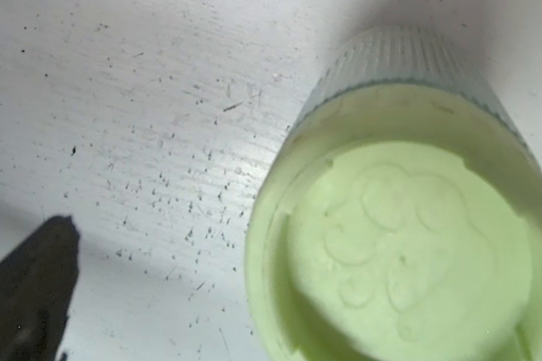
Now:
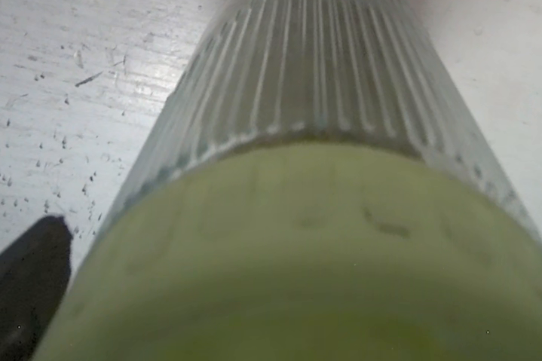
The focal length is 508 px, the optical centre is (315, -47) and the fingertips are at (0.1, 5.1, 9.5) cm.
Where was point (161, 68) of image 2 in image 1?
[285, 102]
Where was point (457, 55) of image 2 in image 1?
[517, 111]
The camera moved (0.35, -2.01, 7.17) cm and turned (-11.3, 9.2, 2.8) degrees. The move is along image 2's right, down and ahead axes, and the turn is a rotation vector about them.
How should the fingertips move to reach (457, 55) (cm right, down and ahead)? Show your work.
Match in image 1: (517, 111)
Lens distortion: small, but non-square pixels can throw off triangulation
Estimated depth ≈ 19.8 cm
Right of the camera ≈ 5.5 cm
Down from the camera ≈ 3.7 cm
Offset = (right, down, depth) - fingertips = (5.5, 3.7, 19.8) - (0.1, 5.1, 9.5) = (5.4, -1.4, 10.3) cm
If I closed now, would that point be between the fingertips? no
